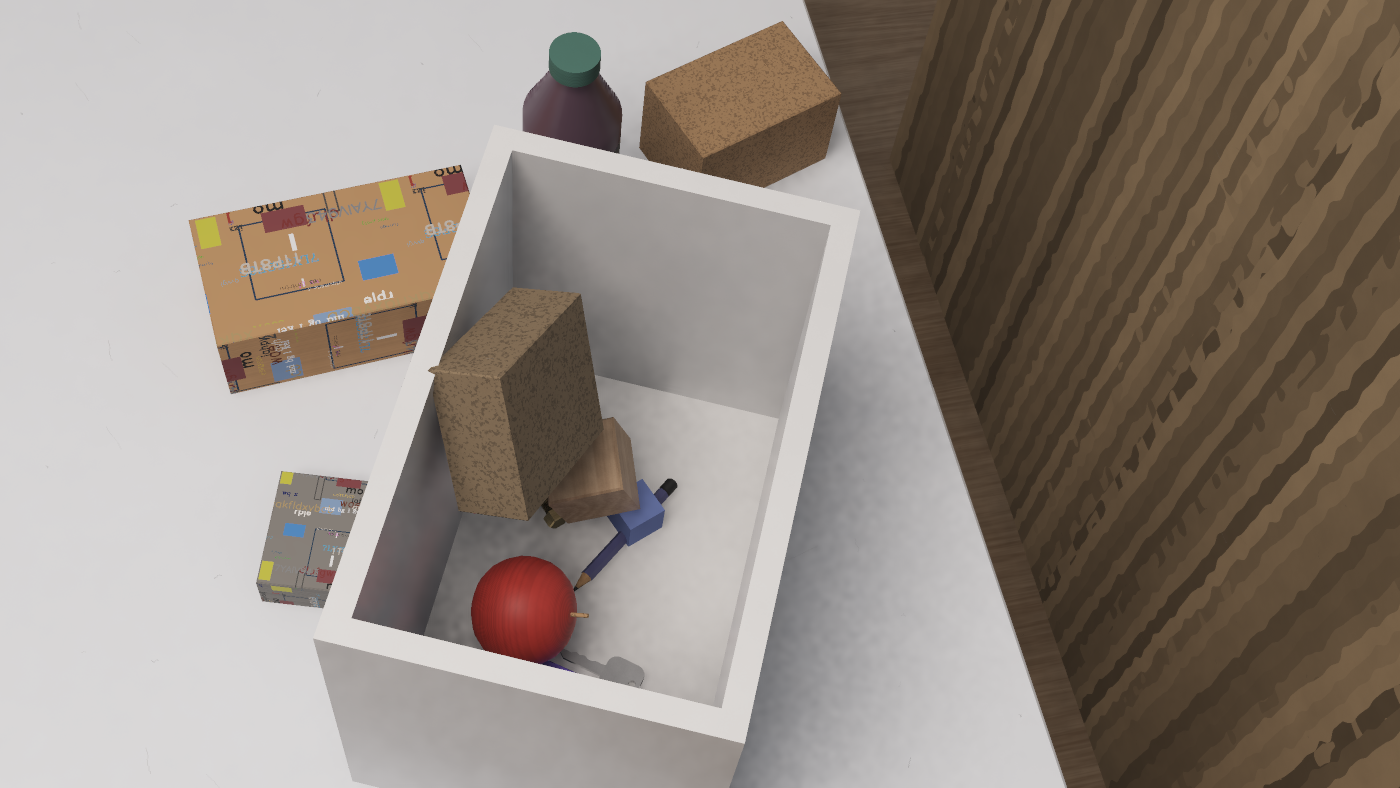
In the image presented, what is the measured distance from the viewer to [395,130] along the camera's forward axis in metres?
1.215

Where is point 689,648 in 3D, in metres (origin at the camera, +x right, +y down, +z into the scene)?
(-0.006, 0.149, 1.051)

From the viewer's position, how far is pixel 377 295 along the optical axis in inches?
42.55

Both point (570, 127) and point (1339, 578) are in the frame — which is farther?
point (1339, 578)

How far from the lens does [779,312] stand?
1.024 meters

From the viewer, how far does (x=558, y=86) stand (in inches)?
40.98

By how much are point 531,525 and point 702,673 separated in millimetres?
138

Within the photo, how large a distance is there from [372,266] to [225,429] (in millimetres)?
135

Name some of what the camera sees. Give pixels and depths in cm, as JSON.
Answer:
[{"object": "cube", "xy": [599, 479], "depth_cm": 102.3}, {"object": "box", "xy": [517, 402], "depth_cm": 88.0}]

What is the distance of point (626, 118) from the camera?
123.7 cm

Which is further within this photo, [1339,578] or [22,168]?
[1339,578]

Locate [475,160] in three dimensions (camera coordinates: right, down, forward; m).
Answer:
(-0.152, -0.158, 1.209)

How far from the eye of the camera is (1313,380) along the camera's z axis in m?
1.367

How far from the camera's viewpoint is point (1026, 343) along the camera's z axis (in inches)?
76.14

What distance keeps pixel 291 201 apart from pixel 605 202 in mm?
246

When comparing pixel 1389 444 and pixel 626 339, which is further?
pixel 1389 444

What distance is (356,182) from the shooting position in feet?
3.910

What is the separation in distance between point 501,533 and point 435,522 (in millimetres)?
94
